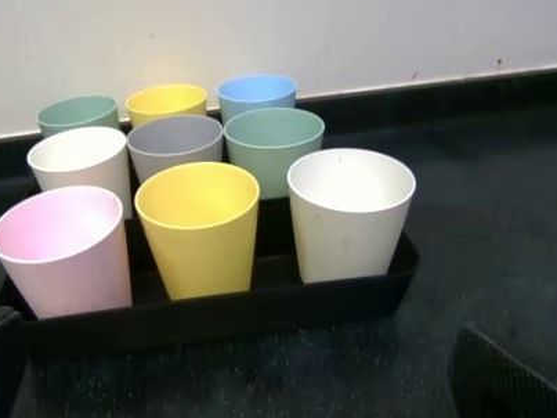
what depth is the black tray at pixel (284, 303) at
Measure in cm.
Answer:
27.6 cm
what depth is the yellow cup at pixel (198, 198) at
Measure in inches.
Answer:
12.2 in
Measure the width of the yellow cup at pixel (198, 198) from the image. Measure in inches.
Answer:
2.6 in
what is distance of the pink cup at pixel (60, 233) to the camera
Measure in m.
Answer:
0.294 m
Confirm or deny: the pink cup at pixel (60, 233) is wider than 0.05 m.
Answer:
Yep
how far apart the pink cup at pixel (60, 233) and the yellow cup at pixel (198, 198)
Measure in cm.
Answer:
9.4 cm
